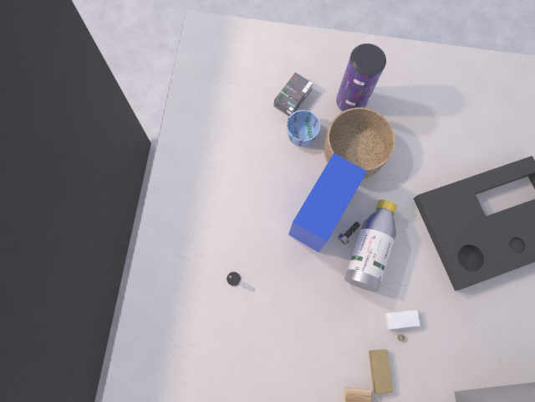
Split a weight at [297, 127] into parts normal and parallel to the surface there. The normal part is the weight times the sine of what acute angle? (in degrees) 89 deg.
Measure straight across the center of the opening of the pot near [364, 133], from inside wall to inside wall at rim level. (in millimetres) 101 mm.
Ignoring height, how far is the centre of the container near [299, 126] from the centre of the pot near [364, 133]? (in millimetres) 94 mm.
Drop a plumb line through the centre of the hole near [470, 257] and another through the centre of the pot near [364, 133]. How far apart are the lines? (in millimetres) 247 mm.
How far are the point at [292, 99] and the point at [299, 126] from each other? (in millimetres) 46 mm.
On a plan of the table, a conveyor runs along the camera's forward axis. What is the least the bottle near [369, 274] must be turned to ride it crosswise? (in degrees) 69 deg.
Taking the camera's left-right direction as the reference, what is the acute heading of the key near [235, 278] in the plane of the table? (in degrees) 22 deg.
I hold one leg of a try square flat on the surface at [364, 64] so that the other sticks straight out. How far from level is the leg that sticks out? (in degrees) 90 deg.
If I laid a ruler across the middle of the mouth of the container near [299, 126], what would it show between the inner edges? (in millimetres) 51 mm.
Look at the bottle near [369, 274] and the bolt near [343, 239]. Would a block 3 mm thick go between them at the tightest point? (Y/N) Y.
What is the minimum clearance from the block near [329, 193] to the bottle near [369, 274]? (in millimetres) 36 mm.
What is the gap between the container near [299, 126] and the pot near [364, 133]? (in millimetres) 13 mm.
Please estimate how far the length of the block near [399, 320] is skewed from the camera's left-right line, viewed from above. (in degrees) 6 deg.
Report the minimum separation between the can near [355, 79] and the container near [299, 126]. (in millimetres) 52 mm.
